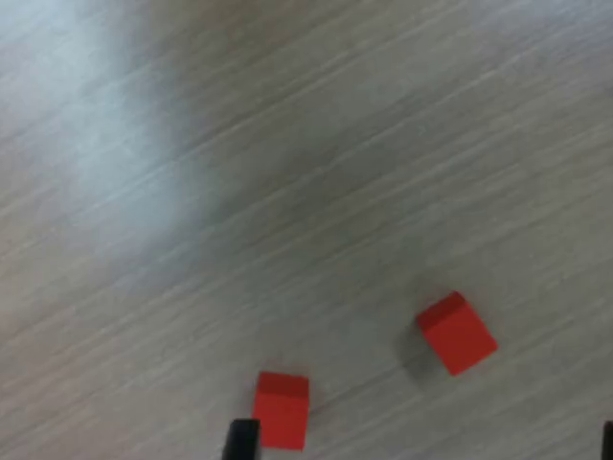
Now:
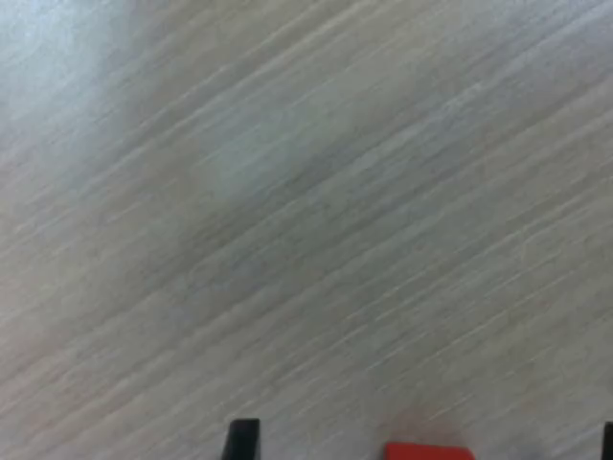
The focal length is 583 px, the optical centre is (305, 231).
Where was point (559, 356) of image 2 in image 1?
[362, 326]
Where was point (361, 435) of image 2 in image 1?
[246, 367]
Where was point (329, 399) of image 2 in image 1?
[227, 345]
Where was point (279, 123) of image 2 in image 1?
[205, 181]
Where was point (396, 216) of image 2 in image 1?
[272, 239]
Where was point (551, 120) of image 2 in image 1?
[362, 190]
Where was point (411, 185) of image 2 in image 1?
[281, 222]
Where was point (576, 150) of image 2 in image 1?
[376, 208]
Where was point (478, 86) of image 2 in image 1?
[322, 168]
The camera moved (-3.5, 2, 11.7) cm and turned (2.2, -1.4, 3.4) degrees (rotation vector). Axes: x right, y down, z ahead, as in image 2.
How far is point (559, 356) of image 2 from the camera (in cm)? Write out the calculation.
In image 1: (362, 326)
Lens distortion: small
Without the rotation = (362, 326) rotated by (-2.2, 1.4, -3.4) degrees = (383, 345)
Disparity in x = 383 - 559 = -176 px
Pixels from centre = 383 - 305 = 78 px
Depth = (focal length * move right - pixels from centre * move ahead) / disparity = (583 * (-3.5) - 78 * 11.7) / (-176) = (-2040.5 - 912.6) / (-176) = -2953.1 / (-176) = 16.8 cm
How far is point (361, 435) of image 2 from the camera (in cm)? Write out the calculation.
In image 1: (246, 367)
Lens distortion: small
Without the rotation = (246, 367) rotated by (-2.2, 1.4, -3.4) degrees = (269, 393)
Disparity in x = 269 - 361 = -92 px
Pixels from centre = 269 - 305 = -36 px
Depth = (focal length * move right - pixels from centre * move ahead) / disparity = (583 * (-3.5) - (-36) * 11.7) / (-92) = (-2040.5 - (-421.2)) / (-92) = -1619.3 / (-92) = 17.6 cm
